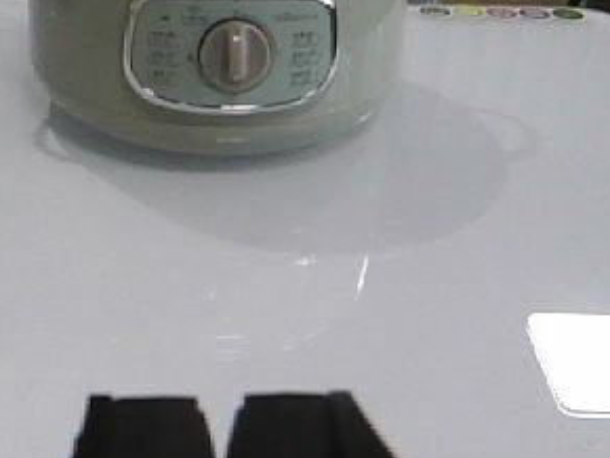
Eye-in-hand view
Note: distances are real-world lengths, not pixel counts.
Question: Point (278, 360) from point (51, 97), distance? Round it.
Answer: About 26 centimeters.

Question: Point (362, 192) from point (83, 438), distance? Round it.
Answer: About 52 centimeters.

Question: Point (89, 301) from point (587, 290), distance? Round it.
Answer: About 26 centimeters.

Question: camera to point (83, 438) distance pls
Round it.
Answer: About 11 centimeters.

